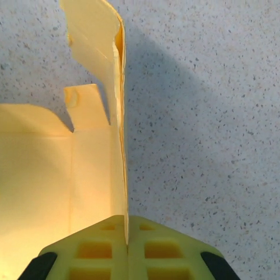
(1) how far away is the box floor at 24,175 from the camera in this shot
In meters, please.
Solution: approximately 0.185 meters
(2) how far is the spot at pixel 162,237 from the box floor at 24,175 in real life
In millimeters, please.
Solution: approximately 154 millimeters
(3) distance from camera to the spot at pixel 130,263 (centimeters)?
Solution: approximately 5.8 centimeters
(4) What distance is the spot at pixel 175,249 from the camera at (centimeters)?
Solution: approximately 7.0 centimeters
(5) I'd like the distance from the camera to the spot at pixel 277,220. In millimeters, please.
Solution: approximately 255 millimeters
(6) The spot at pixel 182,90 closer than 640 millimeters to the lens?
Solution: yes
